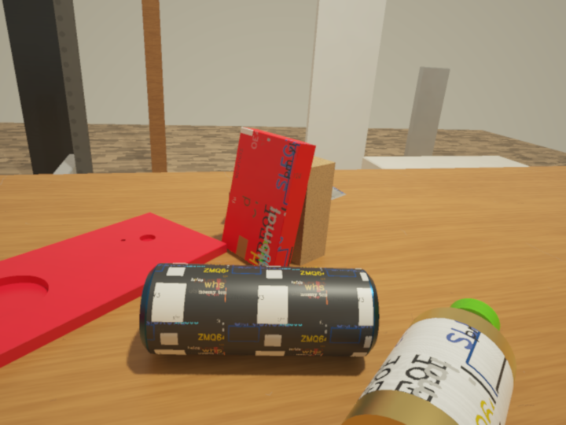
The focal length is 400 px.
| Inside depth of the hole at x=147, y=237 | 0.5 cm |
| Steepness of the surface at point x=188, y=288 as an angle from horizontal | 31 deg |
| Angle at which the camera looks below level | 22 deg |
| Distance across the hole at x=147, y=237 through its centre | 1.4 cm |
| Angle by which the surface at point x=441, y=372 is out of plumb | 90 deg |
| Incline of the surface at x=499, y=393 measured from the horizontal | 53 deg |
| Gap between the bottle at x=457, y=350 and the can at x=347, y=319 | 1.3 cm |
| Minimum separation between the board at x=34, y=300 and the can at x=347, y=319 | 3.5 cm |
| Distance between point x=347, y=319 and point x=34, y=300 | 21.6 cm |
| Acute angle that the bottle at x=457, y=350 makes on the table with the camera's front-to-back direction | 34 deg |
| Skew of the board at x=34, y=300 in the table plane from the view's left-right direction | 55 deg |
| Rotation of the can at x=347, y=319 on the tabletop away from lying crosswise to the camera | 3 deg |
